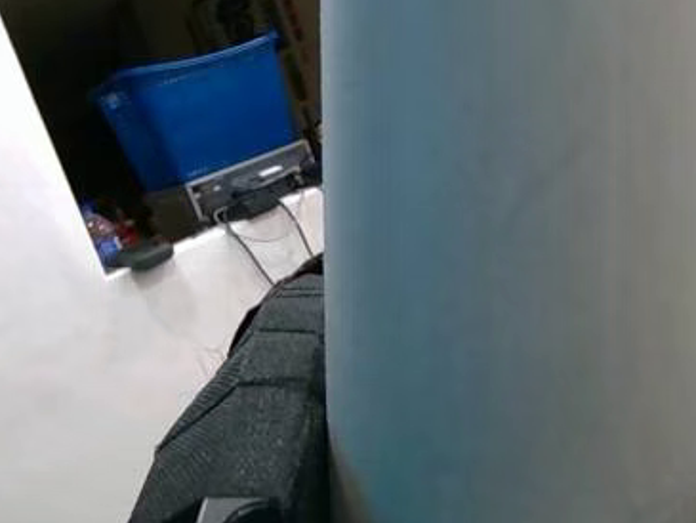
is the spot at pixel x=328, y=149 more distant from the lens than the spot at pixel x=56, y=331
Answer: No
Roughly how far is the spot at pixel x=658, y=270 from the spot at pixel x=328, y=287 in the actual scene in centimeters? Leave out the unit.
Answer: 2.7
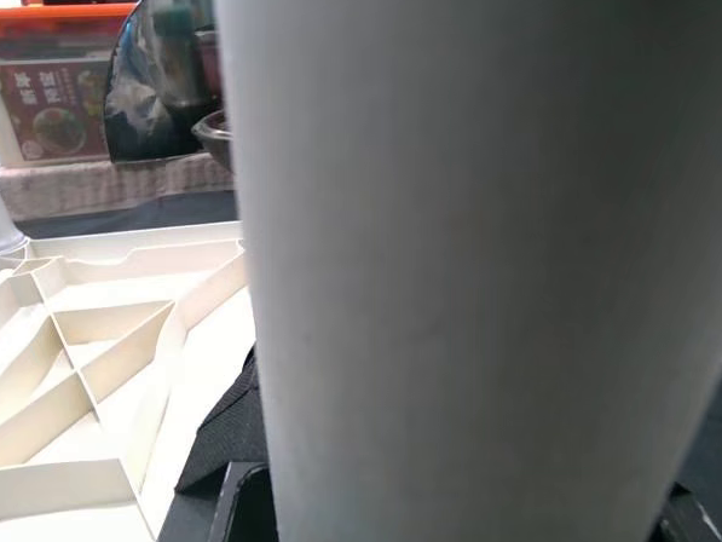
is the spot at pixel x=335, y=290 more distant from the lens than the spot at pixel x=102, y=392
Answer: No
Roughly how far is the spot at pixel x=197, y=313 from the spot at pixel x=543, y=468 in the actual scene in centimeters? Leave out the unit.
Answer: 37.9
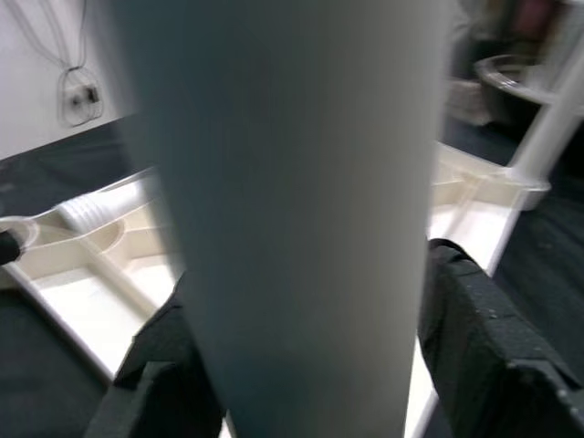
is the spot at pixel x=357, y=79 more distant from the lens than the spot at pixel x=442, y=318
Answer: No
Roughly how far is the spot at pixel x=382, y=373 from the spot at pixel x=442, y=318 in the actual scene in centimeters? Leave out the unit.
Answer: 2.2
